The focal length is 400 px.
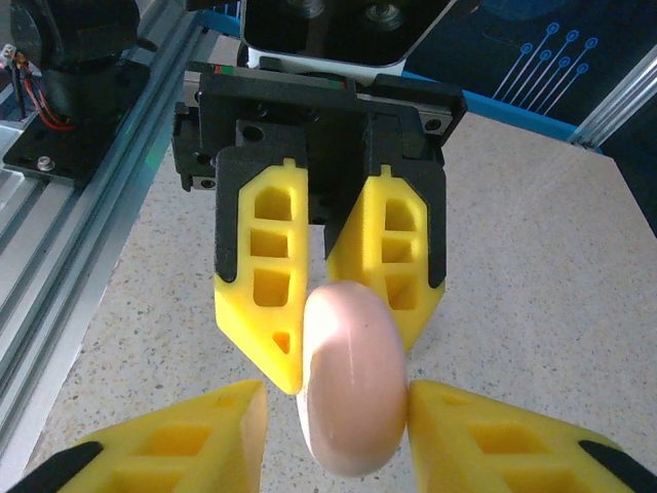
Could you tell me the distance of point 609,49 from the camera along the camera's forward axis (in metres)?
0.66

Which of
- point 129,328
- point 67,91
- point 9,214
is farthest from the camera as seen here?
point 67,91

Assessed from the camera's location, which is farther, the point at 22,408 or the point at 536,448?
the point at 22,408

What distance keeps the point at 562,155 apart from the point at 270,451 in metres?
0.65

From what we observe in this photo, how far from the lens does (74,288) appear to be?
0.32 m

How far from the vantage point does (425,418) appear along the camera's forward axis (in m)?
0.08

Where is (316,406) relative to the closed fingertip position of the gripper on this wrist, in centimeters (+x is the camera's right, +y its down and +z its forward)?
(-0.5, 0.3, 0.5)

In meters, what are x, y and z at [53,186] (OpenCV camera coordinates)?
(-0.254, -0.059, 0.365)

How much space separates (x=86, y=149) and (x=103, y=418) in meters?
0.25

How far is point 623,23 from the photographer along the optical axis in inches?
24.55

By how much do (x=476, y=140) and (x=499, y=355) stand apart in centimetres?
35.8

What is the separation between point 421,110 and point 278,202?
64 mm

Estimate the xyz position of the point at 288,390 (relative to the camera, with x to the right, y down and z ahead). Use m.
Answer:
(-0.011, 0.039, 0.111)

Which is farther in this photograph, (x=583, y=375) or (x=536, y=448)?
(x=583, y=375)

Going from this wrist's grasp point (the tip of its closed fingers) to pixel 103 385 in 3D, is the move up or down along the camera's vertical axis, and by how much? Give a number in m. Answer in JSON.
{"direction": "down", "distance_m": 0.062}

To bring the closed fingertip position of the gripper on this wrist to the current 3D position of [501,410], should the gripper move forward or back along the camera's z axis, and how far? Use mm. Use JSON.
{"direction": "back", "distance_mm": 20}

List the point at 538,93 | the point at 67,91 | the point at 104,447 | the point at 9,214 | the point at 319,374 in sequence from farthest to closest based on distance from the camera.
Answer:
1. the point at 538,93
2. the point at 67,91
3. the point at 9,214
4. the point at 319,374
5. the point at 104,447

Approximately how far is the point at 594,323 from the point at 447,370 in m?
0.22

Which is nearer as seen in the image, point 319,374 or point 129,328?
point 319,374

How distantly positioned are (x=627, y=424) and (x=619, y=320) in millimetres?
132

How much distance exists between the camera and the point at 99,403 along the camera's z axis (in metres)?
0.28

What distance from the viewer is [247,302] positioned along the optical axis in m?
0.11

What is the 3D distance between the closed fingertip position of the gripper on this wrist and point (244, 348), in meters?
0.03

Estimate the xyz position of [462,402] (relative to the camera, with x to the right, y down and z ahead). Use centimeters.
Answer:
(2.6, 2.9, 7.8)

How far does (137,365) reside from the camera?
30.0cm

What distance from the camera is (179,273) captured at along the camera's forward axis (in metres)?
0.35

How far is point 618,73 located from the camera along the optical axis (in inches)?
27.05
